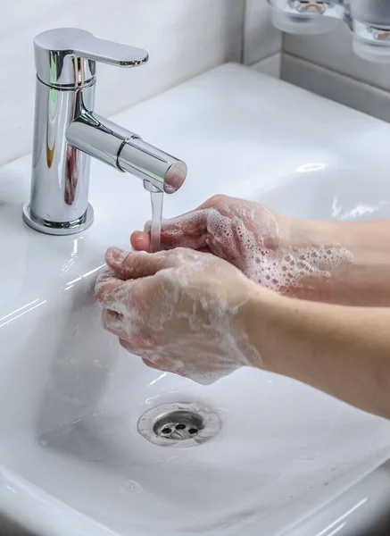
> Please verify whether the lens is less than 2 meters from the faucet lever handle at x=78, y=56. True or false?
True.
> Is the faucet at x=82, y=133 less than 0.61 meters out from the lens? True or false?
False.
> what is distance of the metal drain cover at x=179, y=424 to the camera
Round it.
It's roughly 1.13 meters from the lens.
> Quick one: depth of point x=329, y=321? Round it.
0.98 meters or so.
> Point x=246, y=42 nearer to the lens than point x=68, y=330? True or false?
False.
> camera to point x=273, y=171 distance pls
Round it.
It's 1.24 meters away.
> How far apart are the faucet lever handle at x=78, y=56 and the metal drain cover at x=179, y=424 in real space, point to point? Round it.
My estimate is 0.31 meters.
